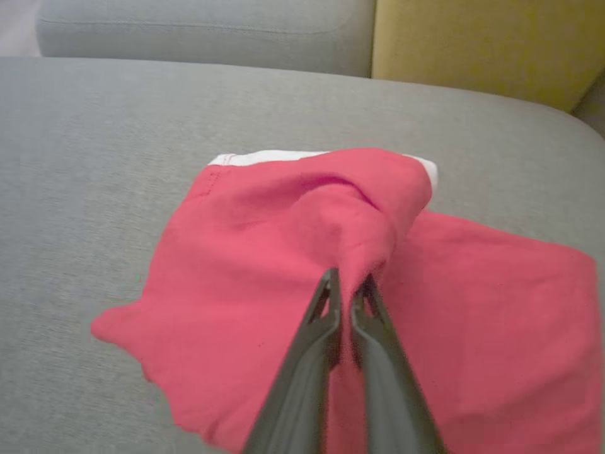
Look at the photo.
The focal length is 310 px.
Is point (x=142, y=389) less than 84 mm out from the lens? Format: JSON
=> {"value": false}
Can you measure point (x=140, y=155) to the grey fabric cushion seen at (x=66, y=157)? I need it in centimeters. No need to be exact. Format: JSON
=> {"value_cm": 6}
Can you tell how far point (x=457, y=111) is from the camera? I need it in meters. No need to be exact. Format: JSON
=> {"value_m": 0.31}
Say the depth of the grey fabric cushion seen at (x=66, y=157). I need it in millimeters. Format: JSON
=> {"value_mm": 278}
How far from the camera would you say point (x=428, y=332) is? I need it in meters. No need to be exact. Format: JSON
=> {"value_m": 0.19}
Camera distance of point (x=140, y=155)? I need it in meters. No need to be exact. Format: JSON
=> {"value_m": 0.28}
